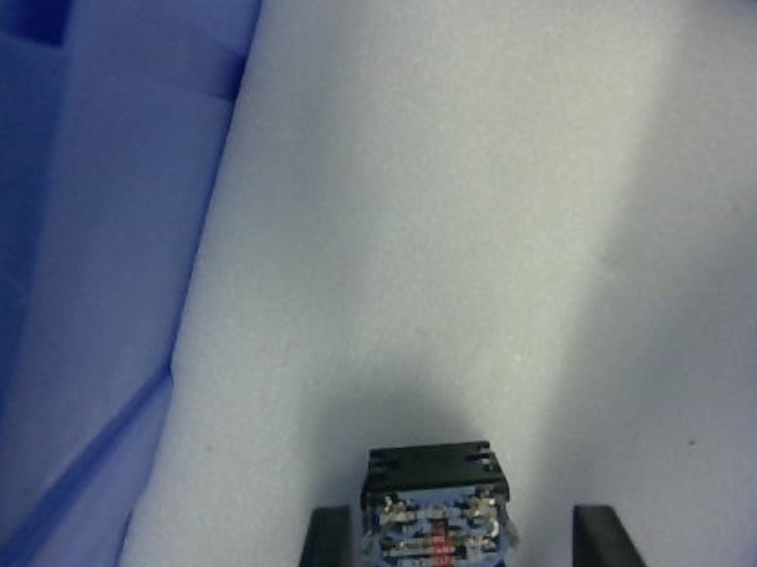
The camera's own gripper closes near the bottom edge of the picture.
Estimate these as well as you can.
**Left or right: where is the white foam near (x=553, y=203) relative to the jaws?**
right

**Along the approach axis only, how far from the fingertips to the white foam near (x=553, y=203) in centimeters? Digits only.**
6

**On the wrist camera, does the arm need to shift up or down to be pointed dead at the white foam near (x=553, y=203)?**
up

